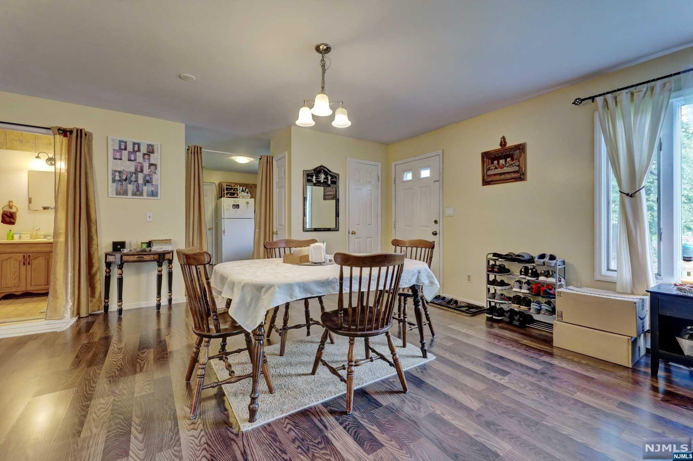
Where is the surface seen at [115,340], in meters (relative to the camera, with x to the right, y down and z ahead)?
(-2.06, 0.98, 2.67)

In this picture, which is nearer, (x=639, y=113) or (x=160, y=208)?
(x=639, y=113)

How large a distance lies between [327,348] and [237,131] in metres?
3.45

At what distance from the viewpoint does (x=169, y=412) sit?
1.67 meters

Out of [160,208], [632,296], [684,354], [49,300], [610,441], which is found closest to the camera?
[610,441]

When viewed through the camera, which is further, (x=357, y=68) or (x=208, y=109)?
(x=208, y=109)

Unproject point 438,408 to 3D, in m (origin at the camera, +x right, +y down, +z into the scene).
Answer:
(0.53, 1.02, 1.72)

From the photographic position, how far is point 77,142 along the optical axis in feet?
11.1

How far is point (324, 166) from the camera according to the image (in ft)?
14.7

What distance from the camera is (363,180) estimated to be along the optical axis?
496cm

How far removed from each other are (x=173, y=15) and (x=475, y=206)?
356cm

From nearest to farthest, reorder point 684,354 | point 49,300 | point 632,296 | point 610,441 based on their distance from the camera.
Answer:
point 610,441, point 684,354, point 632,296, point 49,300

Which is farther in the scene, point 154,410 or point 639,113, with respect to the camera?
point 639,113

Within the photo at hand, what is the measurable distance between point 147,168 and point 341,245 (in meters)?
2.82

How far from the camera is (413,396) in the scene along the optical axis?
1.85 metres

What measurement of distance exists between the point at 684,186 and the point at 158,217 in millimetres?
5375

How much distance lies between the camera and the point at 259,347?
66.7 inches

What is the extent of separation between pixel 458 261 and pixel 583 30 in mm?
2697

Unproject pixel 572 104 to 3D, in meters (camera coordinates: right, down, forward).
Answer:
(2.23, -1.25, 2.97)

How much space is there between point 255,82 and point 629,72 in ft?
11.0

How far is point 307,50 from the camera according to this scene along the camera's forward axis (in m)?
2.38

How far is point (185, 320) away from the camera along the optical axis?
127 inches

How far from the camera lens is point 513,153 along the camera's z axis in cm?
346
